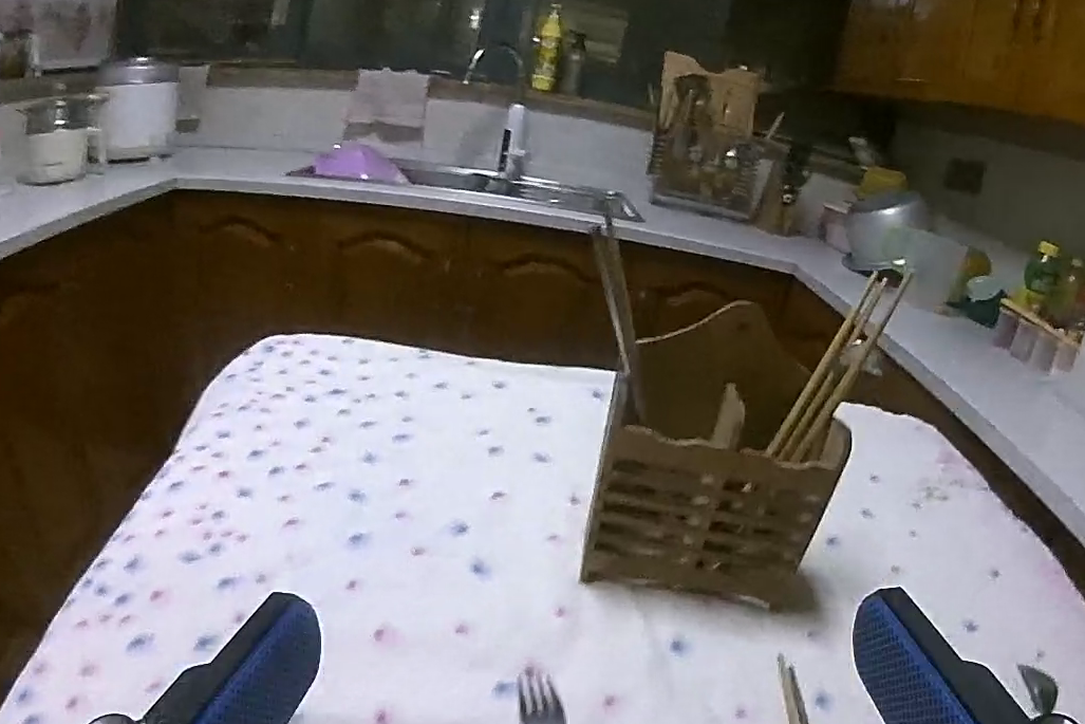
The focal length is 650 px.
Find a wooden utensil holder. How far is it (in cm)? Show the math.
Pixel: (685, 514)
Opposite edges: (699, 591), (752, 304)
Size in the image = sqrt((752 - 699)**2 + (591 - 304)**2) = 292 px
True size ~ 19.2 cm
Depth = focal length * true size / size in the image = 650 * 19.2 / 292 = 42.7 cm
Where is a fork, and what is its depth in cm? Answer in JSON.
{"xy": [538, 704], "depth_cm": 32.1}
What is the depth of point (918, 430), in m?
0.725
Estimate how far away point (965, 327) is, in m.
1.191
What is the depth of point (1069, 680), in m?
0.374
